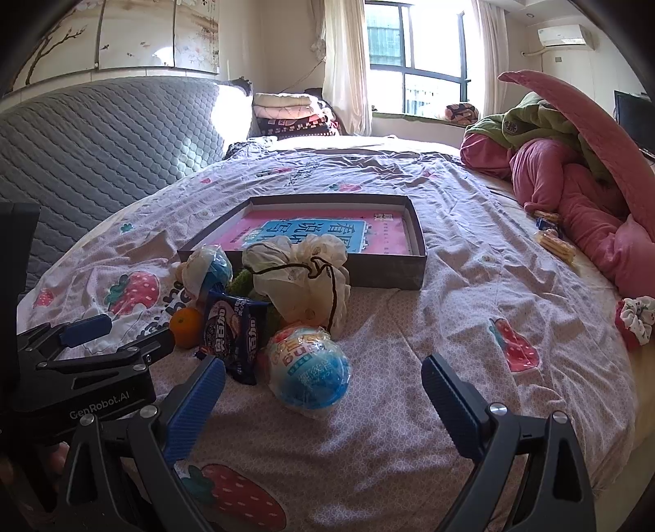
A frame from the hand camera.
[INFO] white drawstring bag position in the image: 303,282
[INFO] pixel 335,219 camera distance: 40.1 cm
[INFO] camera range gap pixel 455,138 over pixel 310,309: 208.7 cm
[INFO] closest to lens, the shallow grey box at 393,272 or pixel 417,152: the shallow grey box at 393,272
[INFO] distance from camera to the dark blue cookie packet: 17.6 cm
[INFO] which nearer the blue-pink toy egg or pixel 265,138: the blue-pink toy egg
